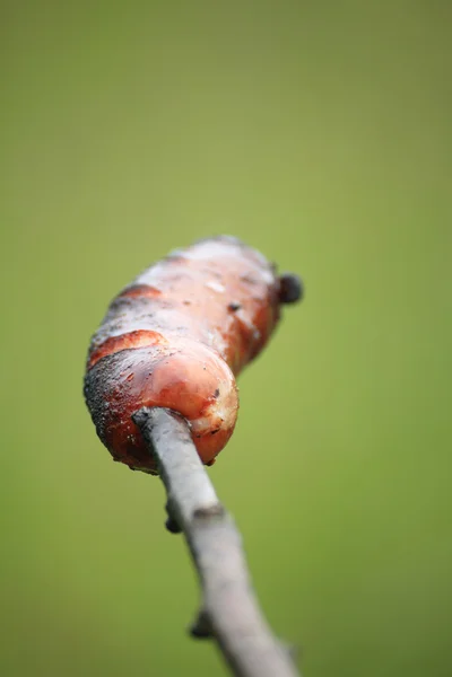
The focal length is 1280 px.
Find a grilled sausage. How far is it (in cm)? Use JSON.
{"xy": [182, 344], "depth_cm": 34.2}
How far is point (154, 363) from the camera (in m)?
0.33
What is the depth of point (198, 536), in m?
0.26
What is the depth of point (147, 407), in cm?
32.1
